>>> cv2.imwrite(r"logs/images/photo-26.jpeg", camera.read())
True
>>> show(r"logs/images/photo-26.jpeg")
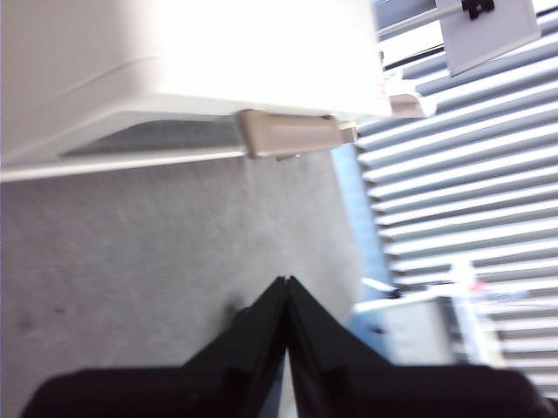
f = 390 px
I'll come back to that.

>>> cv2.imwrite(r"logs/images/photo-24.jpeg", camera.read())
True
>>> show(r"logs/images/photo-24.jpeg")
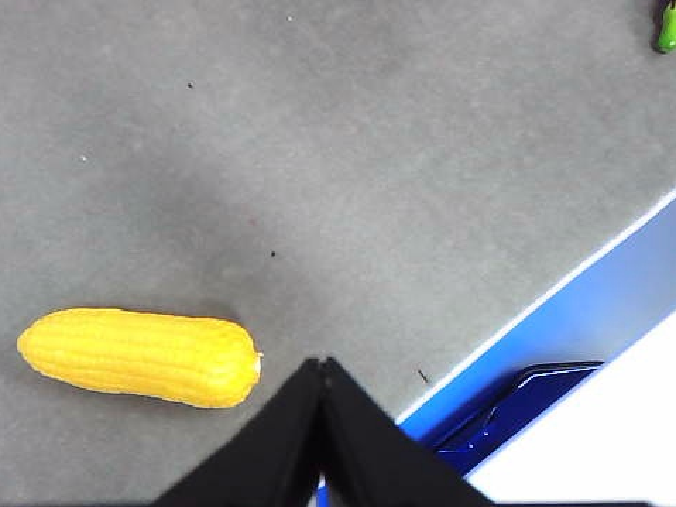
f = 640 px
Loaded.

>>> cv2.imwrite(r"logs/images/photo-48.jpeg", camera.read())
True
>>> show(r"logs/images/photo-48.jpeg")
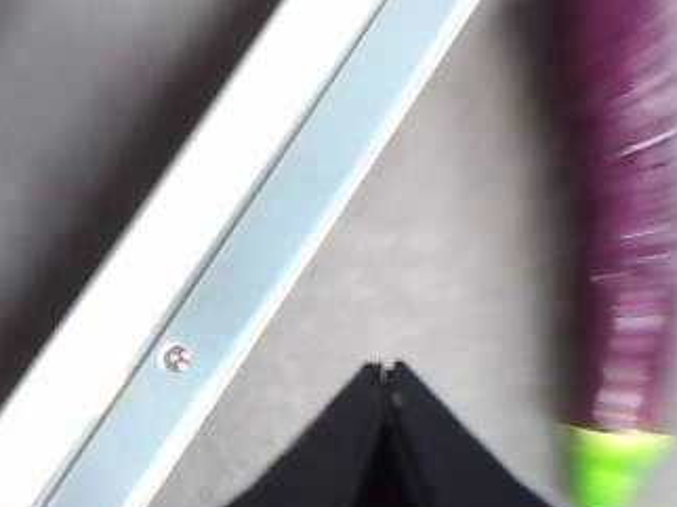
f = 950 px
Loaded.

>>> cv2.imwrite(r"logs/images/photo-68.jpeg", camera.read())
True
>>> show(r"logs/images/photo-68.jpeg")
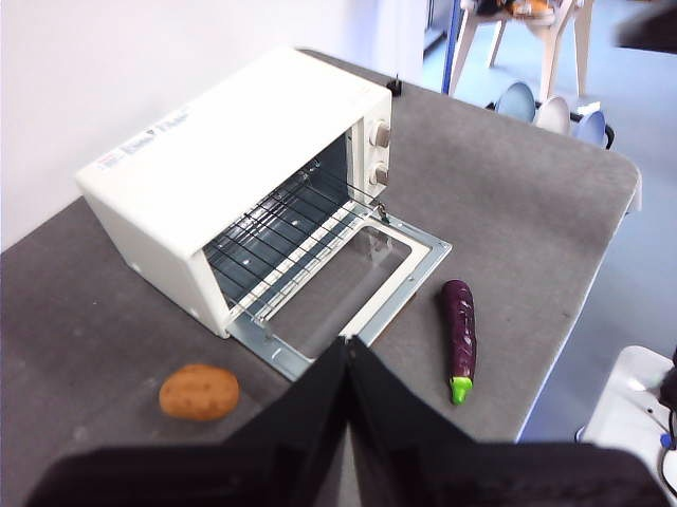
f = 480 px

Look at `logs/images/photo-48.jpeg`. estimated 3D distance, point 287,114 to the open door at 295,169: 14 mm
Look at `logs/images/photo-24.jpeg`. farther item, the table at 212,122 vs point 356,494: The table at 212,122
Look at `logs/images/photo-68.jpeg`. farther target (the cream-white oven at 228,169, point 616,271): Point 616,271
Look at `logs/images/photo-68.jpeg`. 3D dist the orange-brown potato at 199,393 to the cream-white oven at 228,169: 260 mm
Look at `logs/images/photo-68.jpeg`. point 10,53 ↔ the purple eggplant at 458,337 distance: 705 mm
